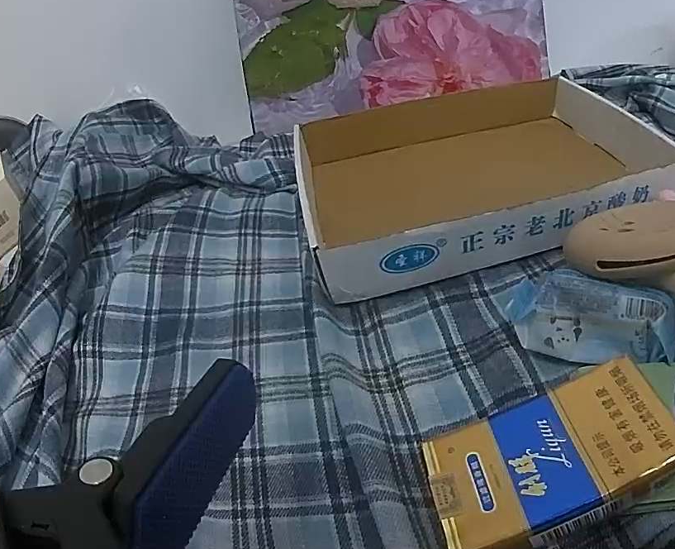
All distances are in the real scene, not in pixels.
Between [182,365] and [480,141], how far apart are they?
29.0 centimetres

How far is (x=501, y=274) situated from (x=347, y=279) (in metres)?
0.085

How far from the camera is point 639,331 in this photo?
186 mm

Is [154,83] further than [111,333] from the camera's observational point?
Yes

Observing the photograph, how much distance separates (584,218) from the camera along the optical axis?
240 millimetres

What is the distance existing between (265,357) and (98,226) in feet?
0.672

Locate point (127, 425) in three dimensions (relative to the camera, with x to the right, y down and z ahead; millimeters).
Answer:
(-113, 79, 243)

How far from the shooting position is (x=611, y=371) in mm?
164

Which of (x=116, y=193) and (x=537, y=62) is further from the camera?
(x=537, y=62)

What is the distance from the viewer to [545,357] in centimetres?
21.8

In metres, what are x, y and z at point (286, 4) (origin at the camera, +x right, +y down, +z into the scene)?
(-0.059, -0.244, 0.423)

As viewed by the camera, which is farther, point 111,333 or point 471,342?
point 111,333

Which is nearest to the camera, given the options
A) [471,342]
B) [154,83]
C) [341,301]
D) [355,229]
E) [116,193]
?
[471,342]

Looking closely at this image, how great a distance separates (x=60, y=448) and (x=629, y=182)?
0.345 m

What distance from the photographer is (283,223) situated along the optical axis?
0.369 meters

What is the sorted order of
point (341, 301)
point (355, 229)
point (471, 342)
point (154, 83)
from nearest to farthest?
point (471, 342), point (341, 301), point (355, 229), point (154, 83)

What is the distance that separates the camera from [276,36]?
437 mm

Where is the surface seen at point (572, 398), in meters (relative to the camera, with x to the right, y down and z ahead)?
(0.082, 0.047, 0.165)

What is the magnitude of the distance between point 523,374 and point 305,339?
11.3 cm

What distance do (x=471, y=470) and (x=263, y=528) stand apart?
8.6 cm

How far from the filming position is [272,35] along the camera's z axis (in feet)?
1.432

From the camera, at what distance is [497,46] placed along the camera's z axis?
0.429 m

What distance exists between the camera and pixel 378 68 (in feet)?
1.460
